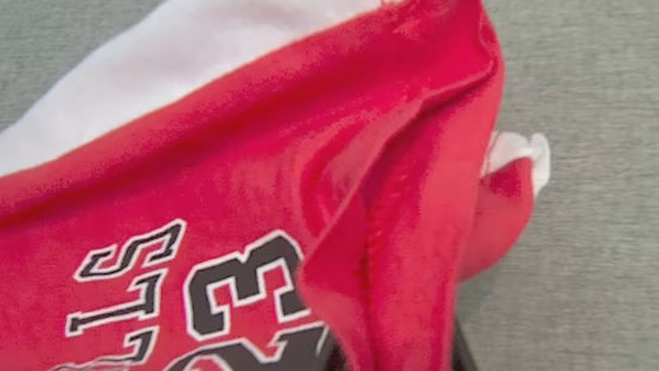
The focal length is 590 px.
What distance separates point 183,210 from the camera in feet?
0.59

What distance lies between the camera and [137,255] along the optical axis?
177 millimetres

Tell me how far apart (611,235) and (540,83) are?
51mm

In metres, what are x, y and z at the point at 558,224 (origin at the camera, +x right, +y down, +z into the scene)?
(0.061, 0.010, 0.155)

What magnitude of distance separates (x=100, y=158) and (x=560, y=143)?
13.3 centimetres

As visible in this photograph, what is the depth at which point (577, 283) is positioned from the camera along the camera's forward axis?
0.484 feet

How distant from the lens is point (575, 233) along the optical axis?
0.15m

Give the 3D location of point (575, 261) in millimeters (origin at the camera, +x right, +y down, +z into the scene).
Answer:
(64, 20, 150)

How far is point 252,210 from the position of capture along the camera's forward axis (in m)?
0.17

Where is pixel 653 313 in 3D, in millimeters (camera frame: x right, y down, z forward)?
(81, 32, 141)

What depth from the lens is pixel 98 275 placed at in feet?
0.59

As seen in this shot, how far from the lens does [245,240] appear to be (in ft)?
0.55

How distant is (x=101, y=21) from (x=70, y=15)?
14mm

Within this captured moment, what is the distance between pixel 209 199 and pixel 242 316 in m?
0.04

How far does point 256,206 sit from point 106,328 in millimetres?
55

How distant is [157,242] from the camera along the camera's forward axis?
0.18m

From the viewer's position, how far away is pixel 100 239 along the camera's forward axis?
0.18m
